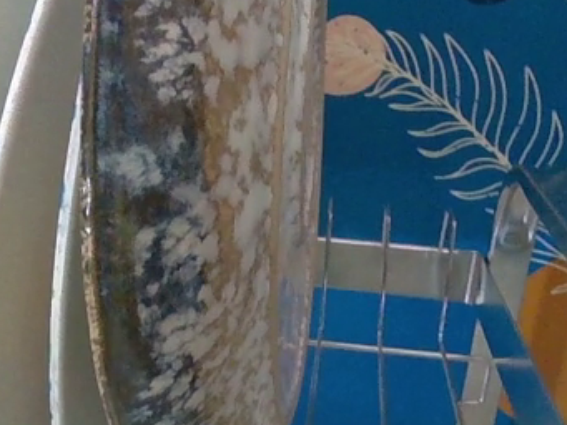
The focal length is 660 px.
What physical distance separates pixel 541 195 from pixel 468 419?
0.16m

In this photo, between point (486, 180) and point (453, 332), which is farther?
point (453, 332)

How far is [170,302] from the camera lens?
101 mm

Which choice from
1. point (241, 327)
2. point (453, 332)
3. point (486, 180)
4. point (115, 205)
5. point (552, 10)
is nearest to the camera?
point (115, 205)

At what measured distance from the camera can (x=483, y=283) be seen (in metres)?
0.35

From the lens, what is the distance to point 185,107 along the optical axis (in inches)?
3.76

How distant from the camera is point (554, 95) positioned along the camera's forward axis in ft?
1.42

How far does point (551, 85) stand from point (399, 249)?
0.15 meters

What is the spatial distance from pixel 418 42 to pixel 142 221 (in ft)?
1.19

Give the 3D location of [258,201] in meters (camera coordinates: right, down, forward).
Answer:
(-0.005, -0.002, 0.115)

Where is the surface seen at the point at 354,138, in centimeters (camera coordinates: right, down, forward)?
(4.6, -4.8, 44.8)

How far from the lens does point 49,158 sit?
0.11 meters

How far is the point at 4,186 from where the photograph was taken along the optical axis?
0.10 meters

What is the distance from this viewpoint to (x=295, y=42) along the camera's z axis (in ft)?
0.43

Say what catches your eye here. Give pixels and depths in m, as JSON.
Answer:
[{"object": "speckled grey-brown round plate", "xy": [188, 196], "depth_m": 0.099}]

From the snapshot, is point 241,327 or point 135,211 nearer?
point 135,211

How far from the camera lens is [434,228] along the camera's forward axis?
0.47m
